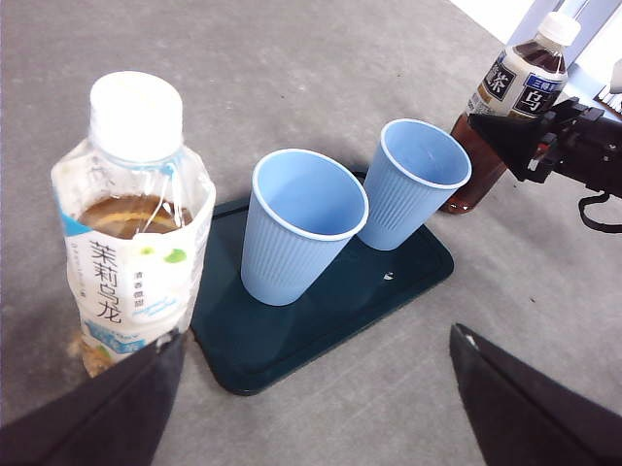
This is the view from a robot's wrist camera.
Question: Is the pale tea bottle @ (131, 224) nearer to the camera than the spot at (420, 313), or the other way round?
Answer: The pale tea bottle @ (131, 224).

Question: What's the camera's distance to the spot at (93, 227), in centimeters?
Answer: Approx. 16.6 cm.

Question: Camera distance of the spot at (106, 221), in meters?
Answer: Approx. 0.167 m.

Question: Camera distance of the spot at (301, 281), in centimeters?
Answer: Approx. 32.7 cm.

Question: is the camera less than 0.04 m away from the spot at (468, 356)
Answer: No.

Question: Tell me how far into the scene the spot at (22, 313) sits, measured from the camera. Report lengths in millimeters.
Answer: Approx. 300 mm.

